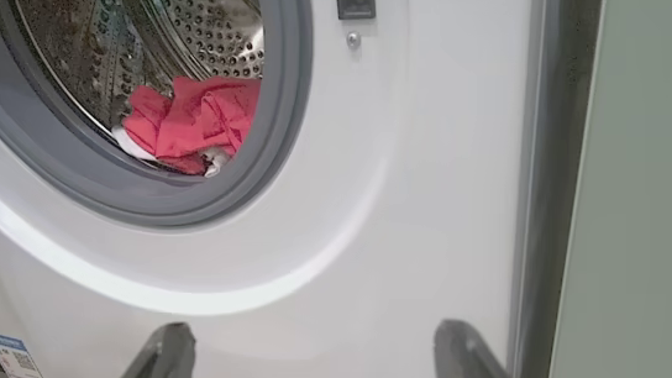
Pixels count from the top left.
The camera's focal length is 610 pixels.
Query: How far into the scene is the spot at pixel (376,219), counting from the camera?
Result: The distance from the camera to the spot at pixel (376,219) is 43 centimetres.
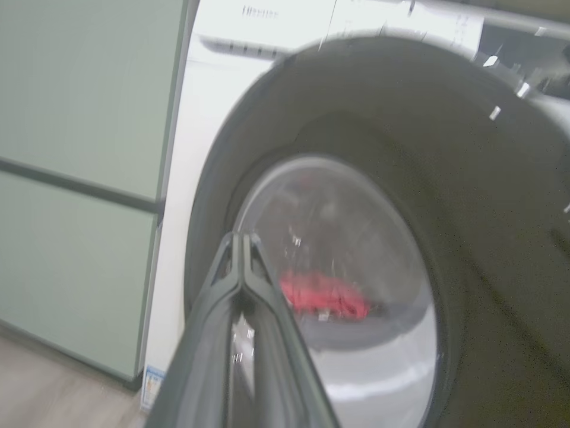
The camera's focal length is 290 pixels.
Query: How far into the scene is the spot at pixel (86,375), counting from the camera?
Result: The distance from the camera to the spot at pixel (86,375) is 68 centimetres.
